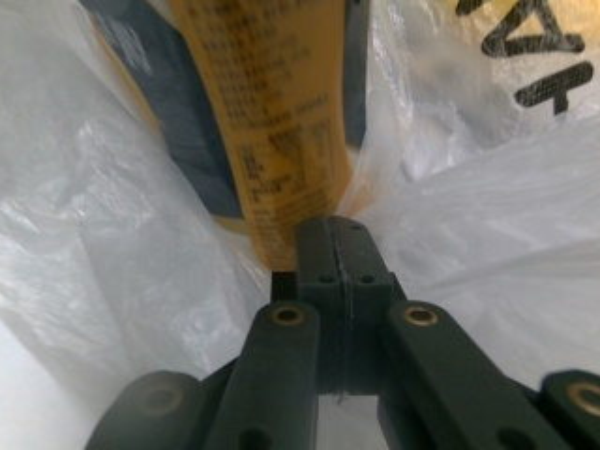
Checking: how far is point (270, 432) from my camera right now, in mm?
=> ~47mm
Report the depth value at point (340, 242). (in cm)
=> ~9.4cm
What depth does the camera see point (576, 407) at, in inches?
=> ~2.1in
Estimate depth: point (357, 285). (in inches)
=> ~3.1in
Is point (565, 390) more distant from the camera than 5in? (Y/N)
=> N
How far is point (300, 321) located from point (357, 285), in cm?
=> ~1.6cm
